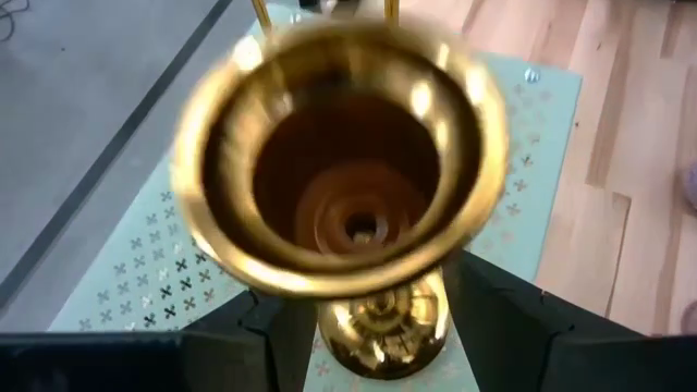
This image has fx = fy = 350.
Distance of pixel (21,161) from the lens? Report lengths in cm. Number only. 148.9
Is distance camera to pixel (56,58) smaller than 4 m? Yes
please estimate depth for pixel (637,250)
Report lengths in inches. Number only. 12.5
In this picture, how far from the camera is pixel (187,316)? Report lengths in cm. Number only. 18.4
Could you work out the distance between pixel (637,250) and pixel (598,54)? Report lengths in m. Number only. 0.231
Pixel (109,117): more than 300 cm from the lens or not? No
